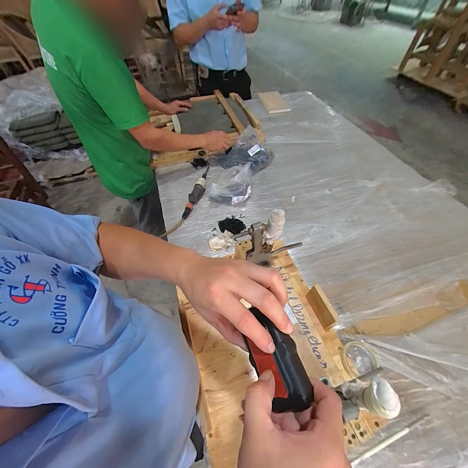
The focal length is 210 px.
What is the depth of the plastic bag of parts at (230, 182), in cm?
85.7
